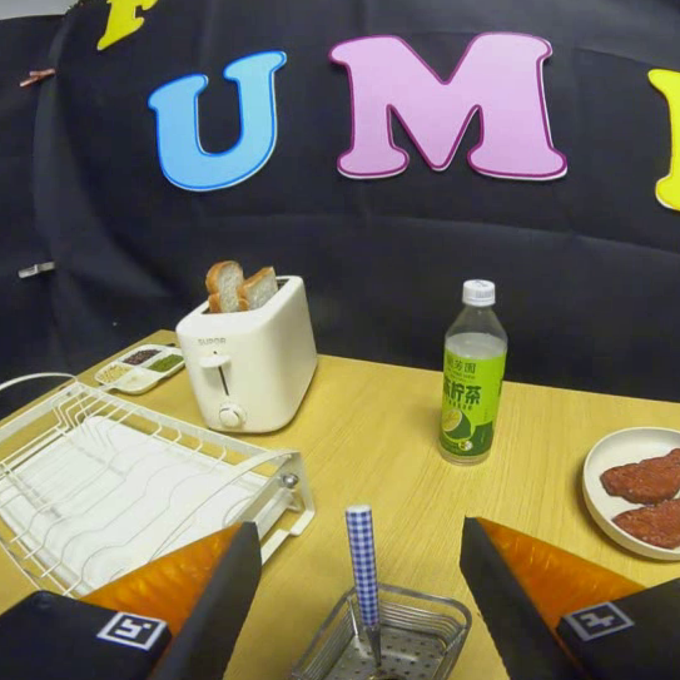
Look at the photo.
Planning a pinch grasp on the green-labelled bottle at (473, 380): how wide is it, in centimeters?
The green-labelled bottle at (473, 380) has a width of 5.4 centimeters.
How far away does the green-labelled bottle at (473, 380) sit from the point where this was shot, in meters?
The green-labelled bottle at (473, 380) is at a depth of 0.351 meters.
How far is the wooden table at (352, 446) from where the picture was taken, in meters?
The wooden table at (352, 446) appears at a camera distance of 0.447 meters.
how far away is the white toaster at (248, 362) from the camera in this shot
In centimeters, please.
The z-distance from the camera to the white toaster at (248, 362) is 42.2 centimeters.
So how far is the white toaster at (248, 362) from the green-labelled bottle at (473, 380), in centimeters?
The estimated distance from the green-labelled bottle at (473, 380) to the white toaster at (248, 362) is 23.0 centimeters.
